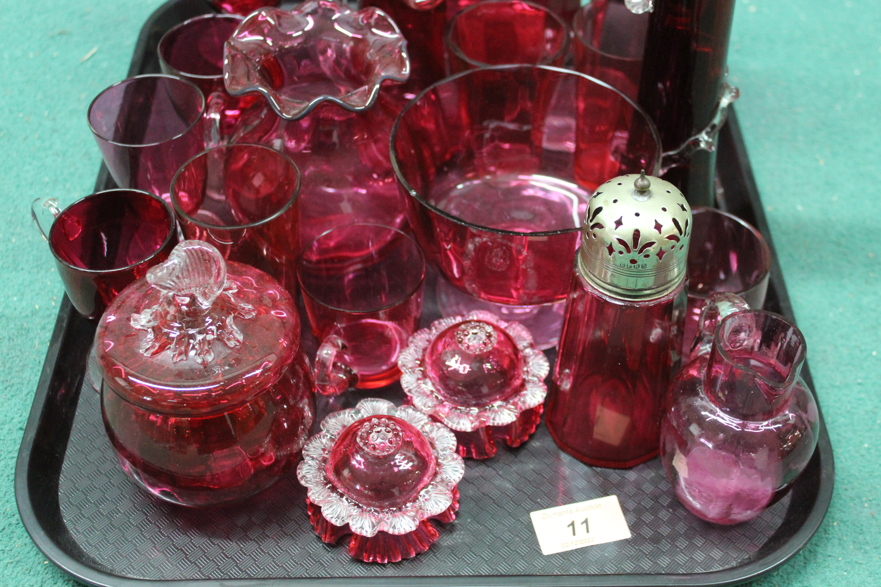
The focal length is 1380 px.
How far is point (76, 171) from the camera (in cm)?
107.9
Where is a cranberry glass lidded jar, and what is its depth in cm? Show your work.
Position in the image: (204, 377)
Edge pixels: (191, 240), (218, 501)
Apparent size = sqrt((218 - 191)**2 + (501 - 240)**2) = 262 px
Real size ~ 13.9 cm
Distance = focal length * real size / apparent size = 1380 * 13.9 / 262 = 73.2 cm
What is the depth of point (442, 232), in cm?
80.9
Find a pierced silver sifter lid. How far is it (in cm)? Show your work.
Position in the image: (635, 237)
Edge pixels: (622, 297), (649, 176)
Apparent size = sqrt((649 - 622)**2 + (297 - 176)**2) = 124 px
Real size ~ 6.3 cm
Distance = focal length * real size / apparent size = 1380 * 6.3 / 124 = 70.1 cm
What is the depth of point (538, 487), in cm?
80.4
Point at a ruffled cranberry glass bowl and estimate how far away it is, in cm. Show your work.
Position in the image: (381, 479)
Edge pixels: (316, 435), (445, 523)
Apparent size = sqrt((445 - 316)**2 + (523 - 435)**2) = 156 px
Real size ~ 8.5 cm
Distance = focal length * real size / apparent size = 1380 * 8.5 / 156 = 75.2 cm
